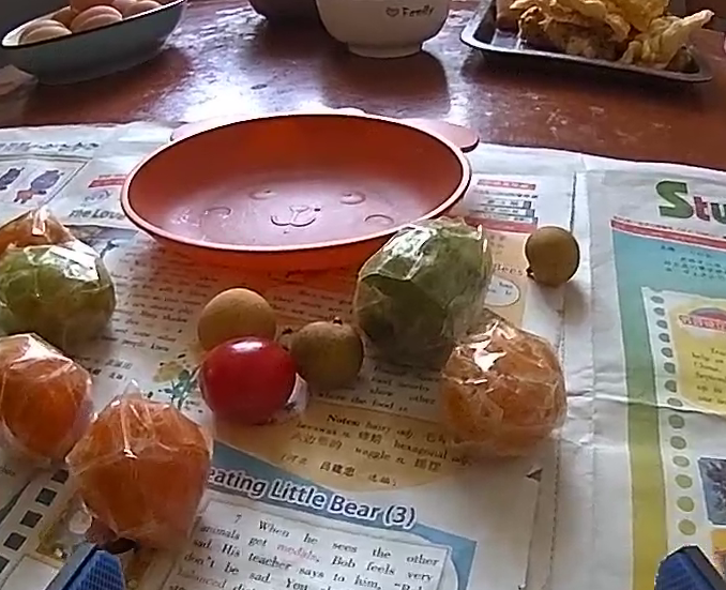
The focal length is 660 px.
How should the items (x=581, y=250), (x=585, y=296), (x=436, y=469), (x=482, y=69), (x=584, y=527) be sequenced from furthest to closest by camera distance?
(x=482, y=69) > (x=581, y=250) > (x=585, y=296) > (x=436, y=469) > (x=584, y=527)

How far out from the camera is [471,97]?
437mm

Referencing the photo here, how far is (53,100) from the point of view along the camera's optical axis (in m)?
0.51

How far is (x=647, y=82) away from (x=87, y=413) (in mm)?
460

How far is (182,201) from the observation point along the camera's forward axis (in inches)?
12.25

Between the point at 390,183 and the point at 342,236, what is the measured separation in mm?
46

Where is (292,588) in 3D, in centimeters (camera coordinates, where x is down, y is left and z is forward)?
(7.6, 1.9, 15.9)

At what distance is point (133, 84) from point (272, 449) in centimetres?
42.4

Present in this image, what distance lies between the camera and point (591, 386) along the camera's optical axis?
213mm

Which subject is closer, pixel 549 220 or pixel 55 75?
pixel 549 220

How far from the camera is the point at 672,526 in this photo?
167 mm

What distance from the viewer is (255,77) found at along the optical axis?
49.2cm

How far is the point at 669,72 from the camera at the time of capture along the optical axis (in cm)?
44.3

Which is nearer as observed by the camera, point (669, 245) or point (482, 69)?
point (669, 245)

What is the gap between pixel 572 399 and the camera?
20.9cm

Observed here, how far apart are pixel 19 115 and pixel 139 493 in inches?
17.94

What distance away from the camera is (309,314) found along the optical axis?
25.1cm

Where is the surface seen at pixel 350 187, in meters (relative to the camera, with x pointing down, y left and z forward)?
(-0.053, 0.006, 0.324)

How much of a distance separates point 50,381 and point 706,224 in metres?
0.29

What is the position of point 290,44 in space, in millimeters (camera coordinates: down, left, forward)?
(-230, 67, 570)

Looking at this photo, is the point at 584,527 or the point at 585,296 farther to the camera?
the point at 585,296

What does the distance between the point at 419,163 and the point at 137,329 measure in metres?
0.15

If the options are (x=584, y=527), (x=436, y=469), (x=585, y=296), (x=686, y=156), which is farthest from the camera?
(x=686, y=156)
